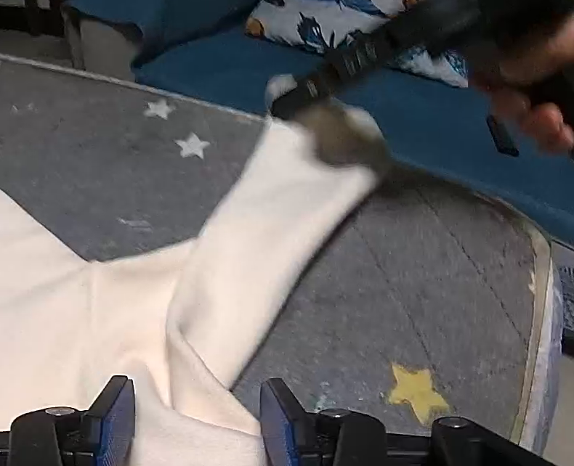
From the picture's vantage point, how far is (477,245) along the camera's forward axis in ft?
0.92

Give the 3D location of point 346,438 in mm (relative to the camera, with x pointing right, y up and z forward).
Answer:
(12, -38, 95)

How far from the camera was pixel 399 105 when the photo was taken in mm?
1186

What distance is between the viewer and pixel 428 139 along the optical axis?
1.07 metres

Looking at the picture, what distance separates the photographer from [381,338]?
8.77 inches

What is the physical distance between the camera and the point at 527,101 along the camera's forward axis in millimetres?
245

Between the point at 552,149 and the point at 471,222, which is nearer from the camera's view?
the point at 552,149

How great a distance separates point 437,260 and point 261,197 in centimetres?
9.4

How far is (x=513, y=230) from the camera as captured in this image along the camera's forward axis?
0.29 meters

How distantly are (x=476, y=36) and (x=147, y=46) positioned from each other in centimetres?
105.0

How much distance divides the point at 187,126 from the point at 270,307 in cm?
17.5

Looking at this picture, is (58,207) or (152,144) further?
(152,144)

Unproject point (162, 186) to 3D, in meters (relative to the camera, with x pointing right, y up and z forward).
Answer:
(-0.068, 0.026, 0.292)

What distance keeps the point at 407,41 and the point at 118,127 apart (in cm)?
20.3

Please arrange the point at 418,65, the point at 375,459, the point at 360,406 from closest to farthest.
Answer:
1. the point at 375,459
2. the point at 360,406
3. the point at 418,65

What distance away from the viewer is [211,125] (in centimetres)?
35.2

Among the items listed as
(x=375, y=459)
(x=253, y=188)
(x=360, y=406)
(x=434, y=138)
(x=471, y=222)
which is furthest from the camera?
(x=434, y=138)

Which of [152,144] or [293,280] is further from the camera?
[152,144]

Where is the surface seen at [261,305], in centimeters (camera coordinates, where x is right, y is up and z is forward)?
(-1.0, -2.9, 21.6)

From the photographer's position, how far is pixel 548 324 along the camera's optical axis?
0.24 meters

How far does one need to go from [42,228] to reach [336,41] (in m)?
1.21

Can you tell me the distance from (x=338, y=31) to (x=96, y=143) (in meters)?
1.15

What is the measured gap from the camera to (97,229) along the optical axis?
258 millimetres
